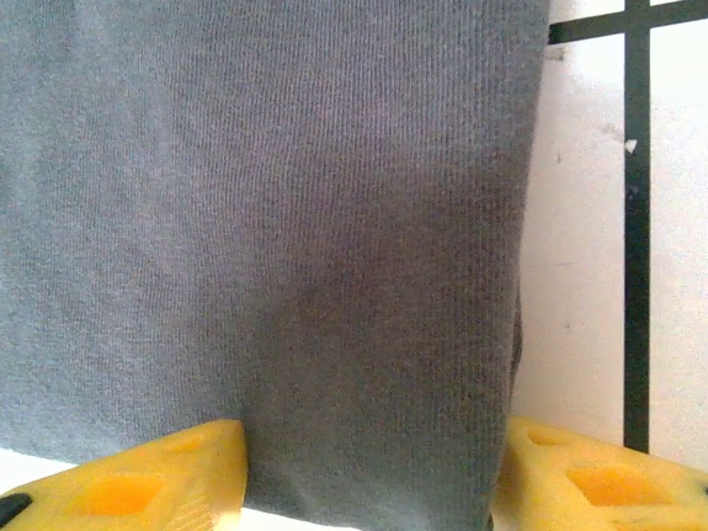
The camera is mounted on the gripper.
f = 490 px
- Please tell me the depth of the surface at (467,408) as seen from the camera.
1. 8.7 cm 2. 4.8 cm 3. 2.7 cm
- 1.
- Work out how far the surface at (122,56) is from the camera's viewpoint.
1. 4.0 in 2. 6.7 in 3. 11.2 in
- 1.
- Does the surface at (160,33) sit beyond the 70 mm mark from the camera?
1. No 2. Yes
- 2.
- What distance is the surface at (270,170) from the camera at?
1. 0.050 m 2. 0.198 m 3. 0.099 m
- 3.
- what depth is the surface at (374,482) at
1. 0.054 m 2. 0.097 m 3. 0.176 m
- 2.
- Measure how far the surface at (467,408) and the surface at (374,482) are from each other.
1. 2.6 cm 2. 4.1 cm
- 1.
